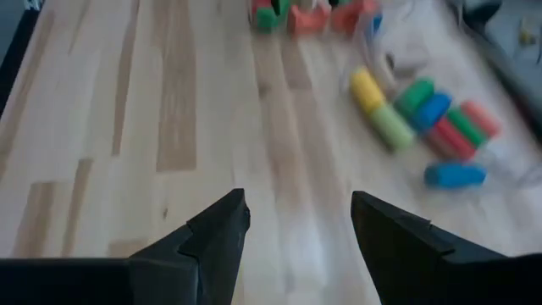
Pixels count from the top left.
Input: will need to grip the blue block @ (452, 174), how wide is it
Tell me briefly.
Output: Close to 1.2 inches.
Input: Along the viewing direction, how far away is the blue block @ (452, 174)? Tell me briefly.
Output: 12.9 inches from the camera.
